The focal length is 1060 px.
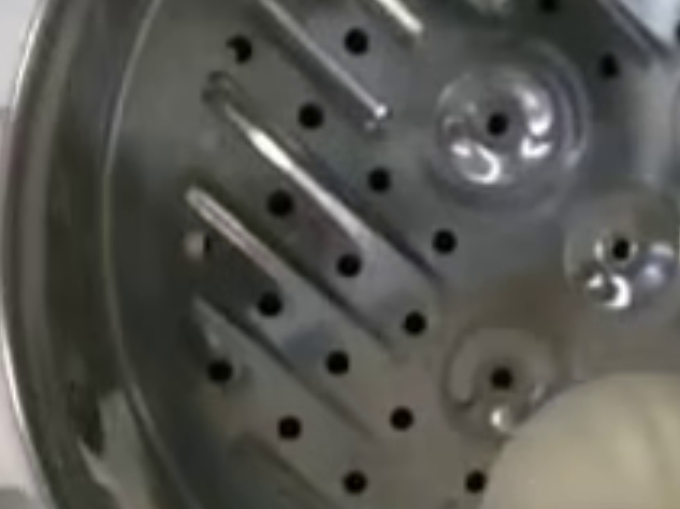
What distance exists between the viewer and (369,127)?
290 millimetres

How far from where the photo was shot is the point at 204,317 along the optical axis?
293mm

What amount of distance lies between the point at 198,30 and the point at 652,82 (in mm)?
120

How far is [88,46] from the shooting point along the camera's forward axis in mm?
241

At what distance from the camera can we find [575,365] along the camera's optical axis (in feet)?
0.973

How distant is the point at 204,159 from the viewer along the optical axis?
0.943ft

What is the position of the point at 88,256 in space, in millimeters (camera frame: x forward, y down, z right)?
(262, 1, -55)

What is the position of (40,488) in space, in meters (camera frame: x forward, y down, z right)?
(0.231, 0.047, -0.058)

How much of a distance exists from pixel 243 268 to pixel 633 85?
11.7 cm

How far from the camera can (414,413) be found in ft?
0.991

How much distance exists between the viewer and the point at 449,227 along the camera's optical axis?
0.961 feet

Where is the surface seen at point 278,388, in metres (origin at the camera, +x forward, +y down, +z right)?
(0.296, 0.036, -0.015)

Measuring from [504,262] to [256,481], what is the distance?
0.294 feet

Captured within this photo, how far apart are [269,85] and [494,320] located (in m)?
0.087

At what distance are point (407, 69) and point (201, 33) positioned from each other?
0.170ft

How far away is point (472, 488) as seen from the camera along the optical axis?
30.3 cm

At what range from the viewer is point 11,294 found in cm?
22.8

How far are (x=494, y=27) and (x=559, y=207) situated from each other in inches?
2.05
